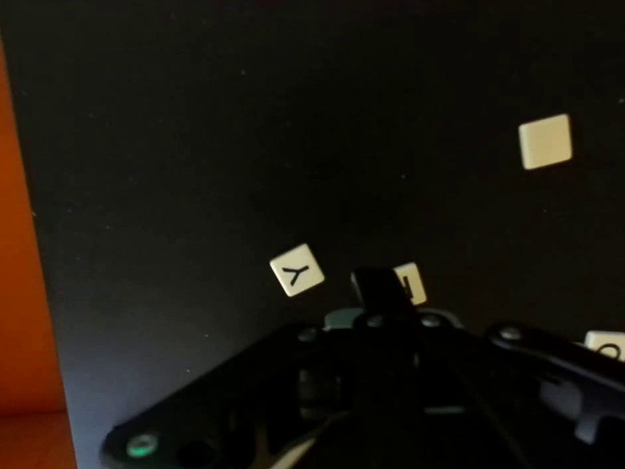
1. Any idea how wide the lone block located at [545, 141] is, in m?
0.021 m
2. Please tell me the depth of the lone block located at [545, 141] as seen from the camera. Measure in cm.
20.4 cm
